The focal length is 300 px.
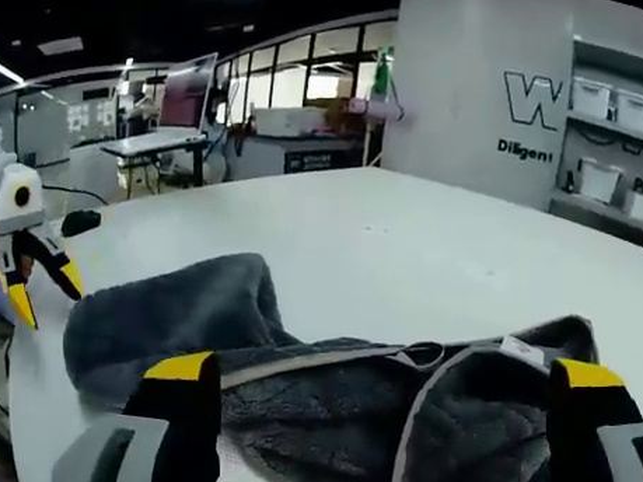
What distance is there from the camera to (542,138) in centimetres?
184.4

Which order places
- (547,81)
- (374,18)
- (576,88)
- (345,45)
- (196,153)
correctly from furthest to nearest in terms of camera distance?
(345,45), (374,18), (547,81), (576,88), (196,153)

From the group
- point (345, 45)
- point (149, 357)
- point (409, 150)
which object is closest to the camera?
point (149, 357)

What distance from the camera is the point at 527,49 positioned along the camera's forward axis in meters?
1.674

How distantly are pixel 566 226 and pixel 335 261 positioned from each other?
708 mm

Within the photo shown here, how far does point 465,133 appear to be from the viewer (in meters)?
2.306

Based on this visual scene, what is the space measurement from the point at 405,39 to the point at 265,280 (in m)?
3.011

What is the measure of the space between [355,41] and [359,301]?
435.8cm

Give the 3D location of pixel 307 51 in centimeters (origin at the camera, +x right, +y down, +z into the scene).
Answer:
(-36.9, -314.3, 424.8)

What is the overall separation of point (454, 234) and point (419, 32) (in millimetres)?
2712

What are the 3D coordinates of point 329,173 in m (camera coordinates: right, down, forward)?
(0.027, -0.238, 1.029)

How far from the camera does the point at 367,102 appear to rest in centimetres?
219.3

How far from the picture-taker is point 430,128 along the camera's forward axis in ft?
8.186

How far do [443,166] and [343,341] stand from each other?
267.6 cm

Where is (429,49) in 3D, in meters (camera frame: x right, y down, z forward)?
(0.943, -1.818, 2.247)

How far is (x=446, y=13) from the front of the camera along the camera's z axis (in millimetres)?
1998

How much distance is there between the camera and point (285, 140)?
2.323m

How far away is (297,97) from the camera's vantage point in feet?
15.166

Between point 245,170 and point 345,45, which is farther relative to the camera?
point 345,45

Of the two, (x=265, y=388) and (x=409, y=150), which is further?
(x=409, y=150)

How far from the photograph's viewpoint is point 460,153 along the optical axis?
2393 millimetres

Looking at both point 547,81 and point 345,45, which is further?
point 345,45

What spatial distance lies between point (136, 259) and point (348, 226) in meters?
0.371
